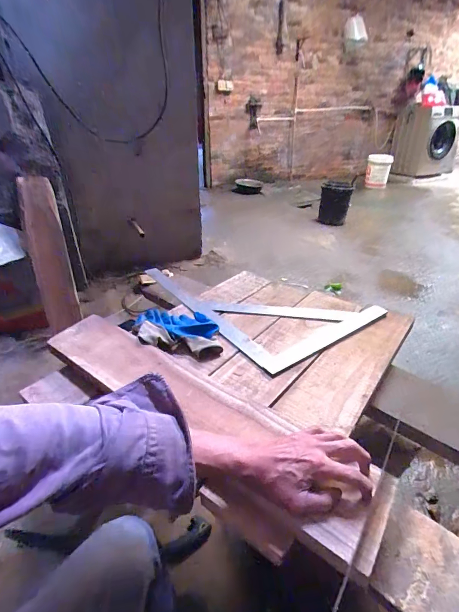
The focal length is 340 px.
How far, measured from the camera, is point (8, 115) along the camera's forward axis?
1.335m

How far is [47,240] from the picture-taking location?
1.531 meters

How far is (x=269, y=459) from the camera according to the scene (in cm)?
42.9

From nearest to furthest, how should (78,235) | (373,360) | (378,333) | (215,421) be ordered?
(215,421) → (373,360) → (378,333) → (78,235)

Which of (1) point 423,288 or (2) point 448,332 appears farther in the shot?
(1) point 423,288

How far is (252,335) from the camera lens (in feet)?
2.589

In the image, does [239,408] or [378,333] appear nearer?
[239,408]

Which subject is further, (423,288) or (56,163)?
(423,288)

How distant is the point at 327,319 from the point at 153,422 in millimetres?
580

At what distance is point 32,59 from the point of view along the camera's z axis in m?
1.195

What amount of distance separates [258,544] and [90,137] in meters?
1.623

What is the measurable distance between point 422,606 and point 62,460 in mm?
440

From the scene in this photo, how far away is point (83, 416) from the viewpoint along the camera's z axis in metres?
0.331

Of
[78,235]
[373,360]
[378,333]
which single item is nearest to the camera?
[373,360]

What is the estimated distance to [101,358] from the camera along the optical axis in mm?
667

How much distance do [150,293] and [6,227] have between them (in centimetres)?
78.4

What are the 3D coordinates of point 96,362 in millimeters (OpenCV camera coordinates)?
(-255, 110, 661)

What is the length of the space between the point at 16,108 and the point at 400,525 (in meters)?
1.708

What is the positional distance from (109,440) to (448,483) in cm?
111.1

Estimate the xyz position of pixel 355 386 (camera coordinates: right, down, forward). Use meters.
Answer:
(0.243, 0.156, 0.644)

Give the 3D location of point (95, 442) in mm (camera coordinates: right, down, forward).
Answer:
(-127, 130, 322)

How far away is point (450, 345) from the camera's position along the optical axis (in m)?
1.616

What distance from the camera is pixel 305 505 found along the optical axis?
0.403 m
